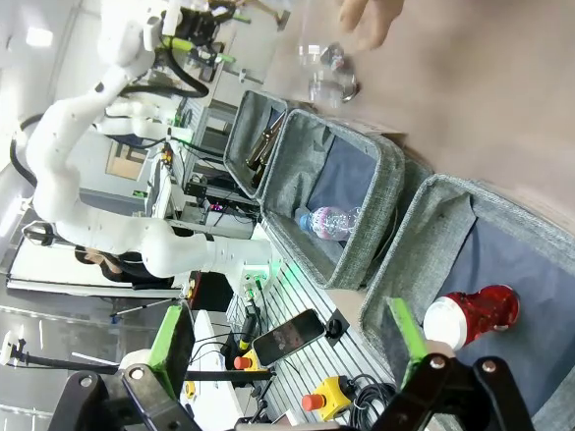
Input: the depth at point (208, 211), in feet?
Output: 8.2 ft
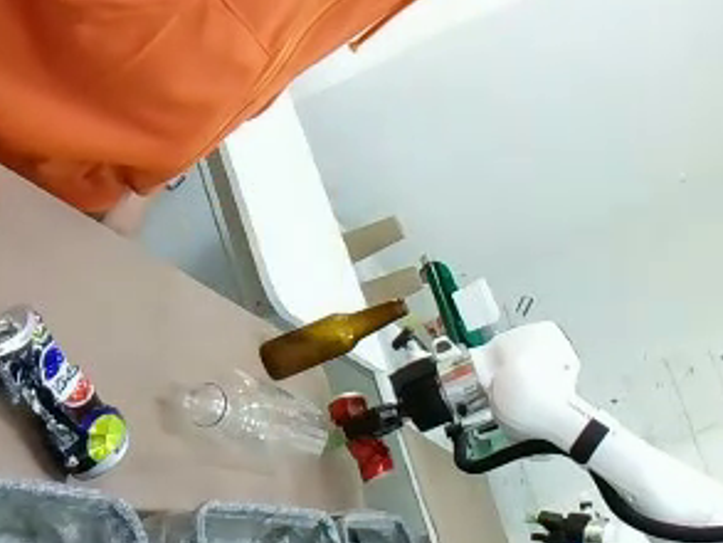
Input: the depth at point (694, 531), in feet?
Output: 3.1 ft
